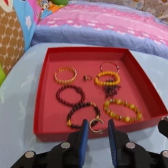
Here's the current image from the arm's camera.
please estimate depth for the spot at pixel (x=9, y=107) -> Around 23.2 cm
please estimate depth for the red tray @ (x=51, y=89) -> Around 27.5 cm
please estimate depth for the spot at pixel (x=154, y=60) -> Around 40.8 cm
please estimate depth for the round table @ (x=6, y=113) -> Around 22.1 cm
